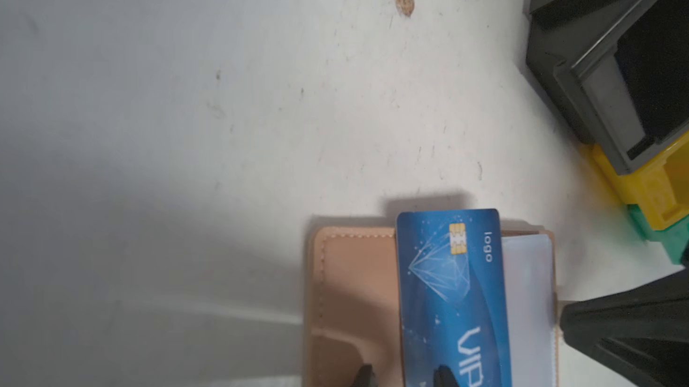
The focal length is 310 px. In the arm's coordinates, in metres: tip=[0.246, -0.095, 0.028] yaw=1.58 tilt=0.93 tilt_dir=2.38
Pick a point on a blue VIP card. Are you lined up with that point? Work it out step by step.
Blue VIP card: at (450, 243)
Where the gripper would land if it went straight down: (381, 369)
Error right in the image ≈ 0.017 m
Error up in the image ≈ 0.036 m
Image right, in the arm's axes = (cos(yaw), sin(yaw)) = (cos(1.58), sin(1.58)) = (-0.009, 1.000)
Image up, in the arm's axes = (-sin(yaw), cos(yaw)) = (-1.000, -0.009)
Move = error right × image right + error up × image up = 0.017 × (-0.009, 1.000) + 0.036 × (-1.000, -0.009) = (-0.036, 0.017) m
New position = tip + move = (0.246, -0.095) + (-0.036, 0.017) = (0.210, -0.078) m
Length of the move = √((-0.036)² + 0.017²) = 0.040 m
Lined up (within 0.02 m)? 0.040 ≥ 0.02, so no
